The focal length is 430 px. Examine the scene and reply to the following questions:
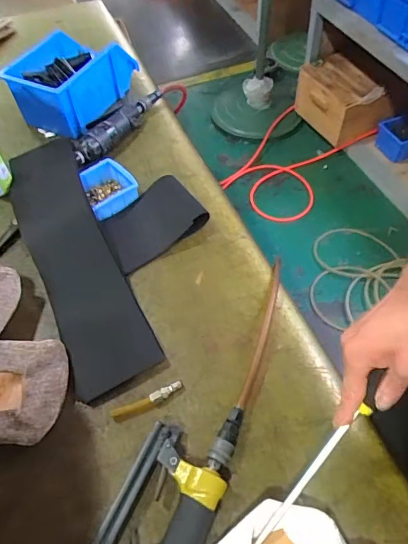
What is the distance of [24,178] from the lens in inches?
29.18

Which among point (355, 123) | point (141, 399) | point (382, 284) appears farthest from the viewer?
point (355, 123)

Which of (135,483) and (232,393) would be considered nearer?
(135,483)

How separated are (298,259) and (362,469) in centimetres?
111.5

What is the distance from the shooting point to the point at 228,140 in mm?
1895

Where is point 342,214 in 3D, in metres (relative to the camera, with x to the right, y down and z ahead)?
(0.539, -0.225, 1.660)

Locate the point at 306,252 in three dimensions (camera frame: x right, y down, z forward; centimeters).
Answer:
(37.8, -7.0, 157.0)

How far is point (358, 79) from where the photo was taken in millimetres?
1691

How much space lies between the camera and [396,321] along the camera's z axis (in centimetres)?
39.4

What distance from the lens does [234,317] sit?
604 mm

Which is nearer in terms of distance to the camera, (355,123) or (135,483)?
(135,483)

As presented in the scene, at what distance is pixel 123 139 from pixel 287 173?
1094 millimetres

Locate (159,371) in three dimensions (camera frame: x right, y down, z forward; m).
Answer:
(-0.059, 0.132, 0.568)

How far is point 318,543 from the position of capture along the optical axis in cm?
42.6

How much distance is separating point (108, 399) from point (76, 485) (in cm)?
10.2

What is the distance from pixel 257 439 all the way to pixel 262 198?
130.0 centimetres

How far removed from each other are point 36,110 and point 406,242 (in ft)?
4.35

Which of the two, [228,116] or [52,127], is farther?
[228,116]

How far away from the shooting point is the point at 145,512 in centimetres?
47.1

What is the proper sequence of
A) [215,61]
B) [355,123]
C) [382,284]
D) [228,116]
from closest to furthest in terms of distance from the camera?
[382,284]
[355,123]
[228,116]
[215,61]

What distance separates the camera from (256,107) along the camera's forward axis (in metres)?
1.88

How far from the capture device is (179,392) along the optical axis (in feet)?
1.79

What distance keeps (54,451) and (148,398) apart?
12.6 cm
